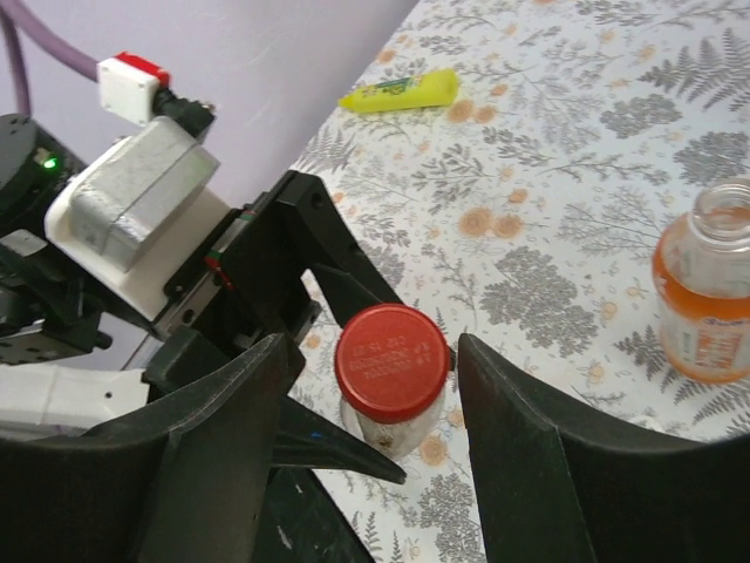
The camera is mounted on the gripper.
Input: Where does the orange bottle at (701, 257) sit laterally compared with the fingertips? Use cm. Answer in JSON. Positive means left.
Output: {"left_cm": -15.7}
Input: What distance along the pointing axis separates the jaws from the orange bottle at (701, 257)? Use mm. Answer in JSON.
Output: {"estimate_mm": 70}
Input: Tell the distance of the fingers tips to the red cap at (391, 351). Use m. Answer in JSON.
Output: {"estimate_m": 0.010}
